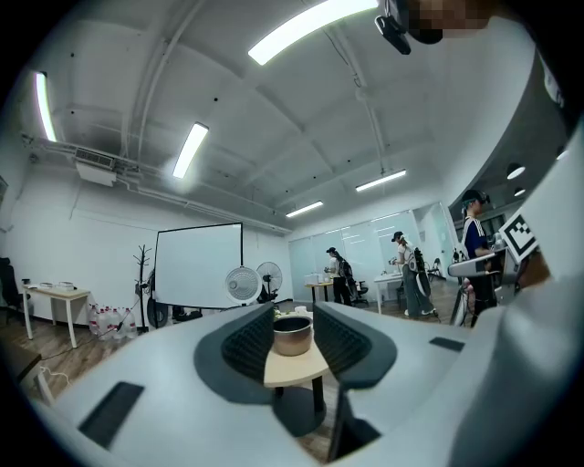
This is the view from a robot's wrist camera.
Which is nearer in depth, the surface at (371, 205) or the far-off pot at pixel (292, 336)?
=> the far-off pot at pixel (292, 336)
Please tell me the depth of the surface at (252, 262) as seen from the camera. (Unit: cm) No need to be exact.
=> 421 centimeters
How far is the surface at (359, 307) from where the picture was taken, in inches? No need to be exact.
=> 120 inches
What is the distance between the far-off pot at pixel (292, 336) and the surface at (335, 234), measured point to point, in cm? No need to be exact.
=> 419 centimeters
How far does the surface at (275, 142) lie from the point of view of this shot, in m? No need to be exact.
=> 2.62 meters
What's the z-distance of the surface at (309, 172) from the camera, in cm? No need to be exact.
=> 368 centimeters
